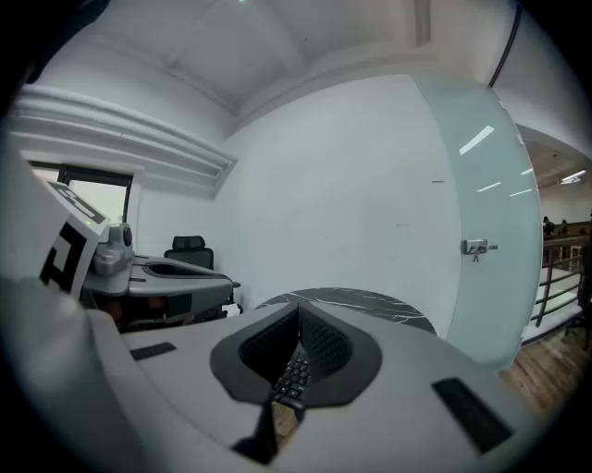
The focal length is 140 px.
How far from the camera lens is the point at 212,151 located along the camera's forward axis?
1.27m

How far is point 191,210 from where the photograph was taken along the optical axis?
153.2 centimetres

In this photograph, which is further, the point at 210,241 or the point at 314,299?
the point at 210,241

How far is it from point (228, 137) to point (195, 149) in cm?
77.6

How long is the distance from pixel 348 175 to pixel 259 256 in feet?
3.41

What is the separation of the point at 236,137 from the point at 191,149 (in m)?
0.72

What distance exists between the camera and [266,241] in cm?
126.3

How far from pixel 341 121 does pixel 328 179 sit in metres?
0.55

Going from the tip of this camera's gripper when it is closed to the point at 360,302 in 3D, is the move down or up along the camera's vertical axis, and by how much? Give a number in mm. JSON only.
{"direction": "down", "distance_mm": 312}

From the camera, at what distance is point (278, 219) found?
1208 millimetres

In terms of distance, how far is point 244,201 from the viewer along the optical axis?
1443 millimetres

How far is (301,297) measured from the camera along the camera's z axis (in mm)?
789

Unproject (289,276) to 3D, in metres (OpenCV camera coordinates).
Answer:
(-0.070, 0.347, 1.131)

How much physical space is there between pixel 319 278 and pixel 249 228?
856 millimetres

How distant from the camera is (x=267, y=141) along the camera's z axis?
133.3 cm

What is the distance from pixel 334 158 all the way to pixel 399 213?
2.022 ft

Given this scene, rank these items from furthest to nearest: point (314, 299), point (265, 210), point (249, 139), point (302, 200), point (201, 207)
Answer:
1. point (201, 207)
2. point (249, 139)
3. point (265, 210)
4. point (302, 200)
5. point (314, 299)

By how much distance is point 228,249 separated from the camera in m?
1.55

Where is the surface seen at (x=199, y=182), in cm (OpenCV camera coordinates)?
(-136.1, -72.2, 162.7)

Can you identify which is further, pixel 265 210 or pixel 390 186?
pixel 265 210

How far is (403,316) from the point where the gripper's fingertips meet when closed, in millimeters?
675

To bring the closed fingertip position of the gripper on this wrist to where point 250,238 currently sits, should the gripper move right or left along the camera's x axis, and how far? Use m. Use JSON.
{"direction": "left", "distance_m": 0.481}

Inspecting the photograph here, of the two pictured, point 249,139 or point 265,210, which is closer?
point 265,210

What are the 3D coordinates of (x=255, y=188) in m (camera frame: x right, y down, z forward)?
(-0.439, -0.474, 1.370)

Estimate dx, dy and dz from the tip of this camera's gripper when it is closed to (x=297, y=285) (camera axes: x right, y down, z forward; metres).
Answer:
(-0.001, 0.353, 0.987)

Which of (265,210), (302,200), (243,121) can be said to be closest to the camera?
(302,200)

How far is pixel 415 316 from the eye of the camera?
0.46m
